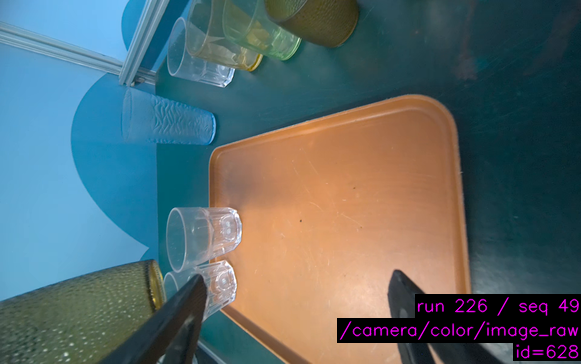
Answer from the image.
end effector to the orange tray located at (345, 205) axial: 11.1 cm.
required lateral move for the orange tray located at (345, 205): Right.
